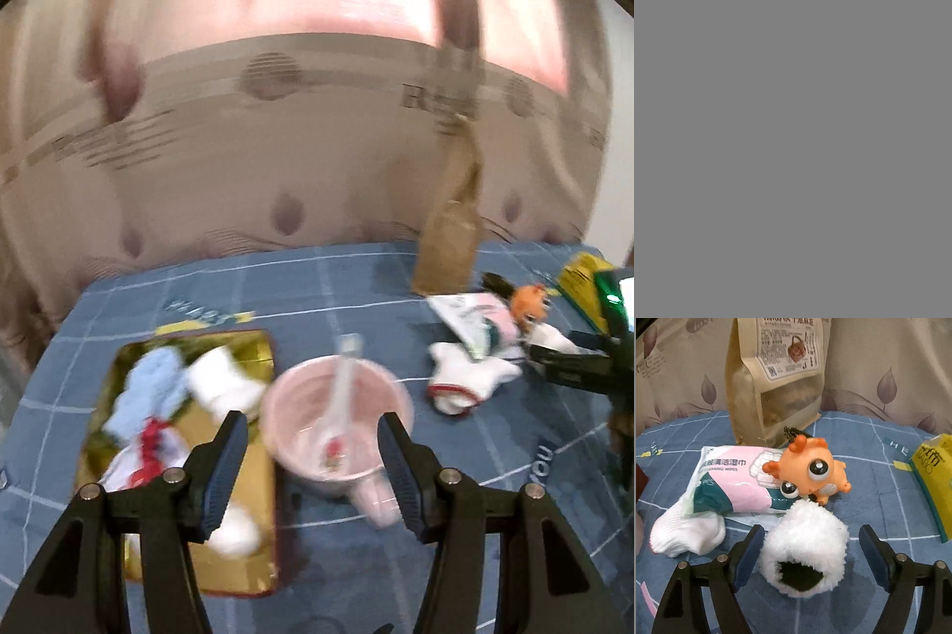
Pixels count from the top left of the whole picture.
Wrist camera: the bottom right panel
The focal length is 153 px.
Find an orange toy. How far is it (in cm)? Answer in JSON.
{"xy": [810, 471], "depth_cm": 11.1}
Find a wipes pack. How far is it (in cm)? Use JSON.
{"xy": [731, 484], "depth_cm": 12.2}
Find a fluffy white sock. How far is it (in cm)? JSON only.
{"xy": [806, 550], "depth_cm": 9.0}
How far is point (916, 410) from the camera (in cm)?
28.3
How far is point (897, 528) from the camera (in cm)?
15.2
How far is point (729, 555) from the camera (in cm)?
7.0
